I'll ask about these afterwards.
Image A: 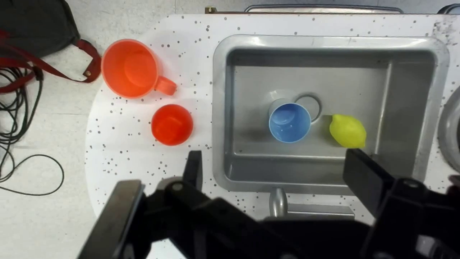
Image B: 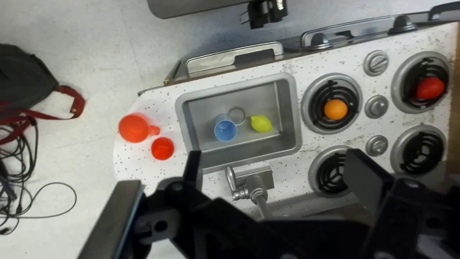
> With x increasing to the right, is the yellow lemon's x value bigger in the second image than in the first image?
no
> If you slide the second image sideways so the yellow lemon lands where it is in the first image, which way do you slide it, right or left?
right
